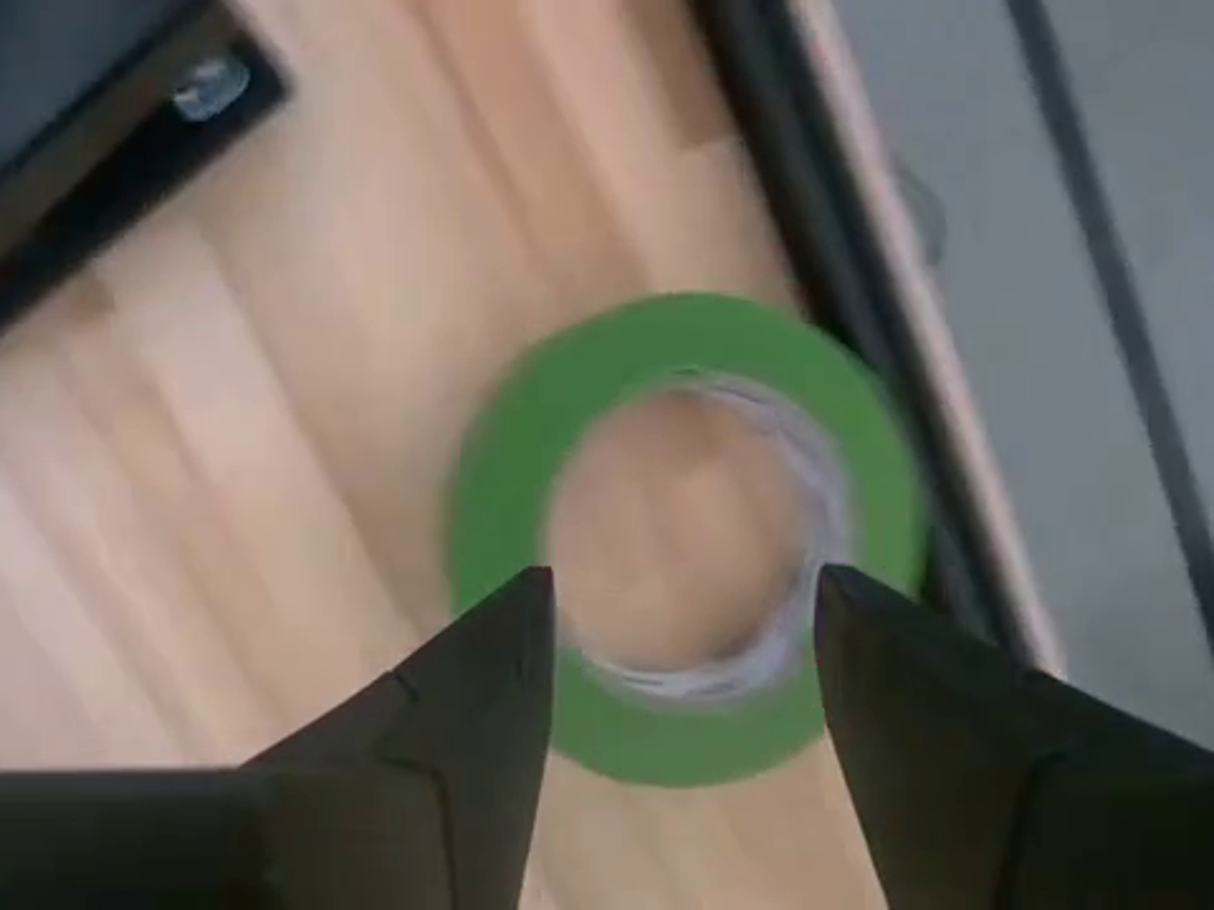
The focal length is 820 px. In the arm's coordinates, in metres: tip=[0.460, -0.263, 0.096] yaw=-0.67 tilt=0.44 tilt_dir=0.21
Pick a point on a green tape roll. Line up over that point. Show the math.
Green tape roll: at (676, 339)
Going straight down, the gripper lands at: (560, 534)
Error right in the image ~ 0.027 m
Error up in the image ~ 0.045 m
Image right, in the arm's axes = (cos(yaw), sin(yaw)) = (cos(-0.67), sin(-0.67)) = (0.784, -0.621)
Image up, in the arm's axes = (-sin(yaw), cos(yaw)) = (0.621, 0.784)
Move = error right * image right + error up * image up = 0.027 * (0.784, -0.621) + 0.045 * (0.621, 0.784) = (0.049, 0.019) m
Target = tip + move = (0.460, -0.263) + (0.049, 0.019) = (0.509, -0.244) m
Length of the move = sqrt(0.049**2 + 0.019**2) = 0.053 m
Lined up already (within 0.02 m)? 0.053 >= 0.02, so no
